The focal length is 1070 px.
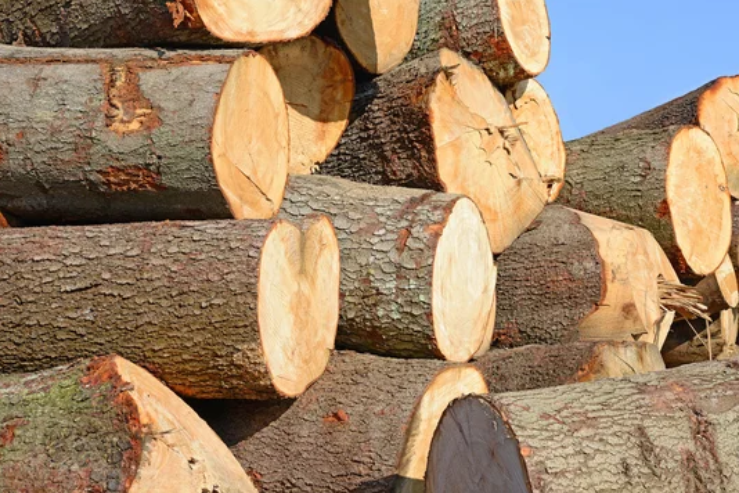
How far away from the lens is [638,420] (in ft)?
9.01

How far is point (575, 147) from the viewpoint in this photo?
17.5ft

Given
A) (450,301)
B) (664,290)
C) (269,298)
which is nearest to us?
(269,298)

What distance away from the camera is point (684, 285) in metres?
4.51

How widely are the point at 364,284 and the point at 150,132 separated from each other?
2.92 feet

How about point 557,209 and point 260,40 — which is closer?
point 260,40

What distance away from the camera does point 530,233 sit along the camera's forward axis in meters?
4.47

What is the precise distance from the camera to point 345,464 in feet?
10.7

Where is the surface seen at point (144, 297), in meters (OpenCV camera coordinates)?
(-0.66, 0.15, 3.14)

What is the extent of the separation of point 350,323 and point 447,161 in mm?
867

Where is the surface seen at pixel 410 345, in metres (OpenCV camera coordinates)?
(0.14, 0.34, 3.66)

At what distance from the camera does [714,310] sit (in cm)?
515

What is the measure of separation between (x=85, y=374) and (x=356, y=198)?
51.9 inches

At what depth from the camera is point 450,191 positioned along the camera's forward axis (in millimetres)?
4210

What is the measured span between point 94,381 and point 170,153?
786 mm

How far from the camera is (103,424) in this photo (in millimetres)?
2776

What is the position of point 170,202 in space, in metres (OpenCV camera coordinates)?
(-0.63, -0.14, 3.40)

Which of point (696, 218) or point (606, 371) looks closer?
point (606, 371)

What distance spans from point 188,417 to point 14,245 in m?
0.77

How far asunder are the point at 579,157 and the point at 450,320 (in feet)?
6.00

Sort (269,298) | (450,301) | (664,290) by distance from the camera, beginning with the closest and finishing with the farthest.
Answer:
(269,298) → (450,301) → (664,290)

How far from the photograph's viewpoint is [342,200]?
12.7ft

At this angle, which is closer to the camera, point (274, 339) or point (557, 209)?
point (274, 339)
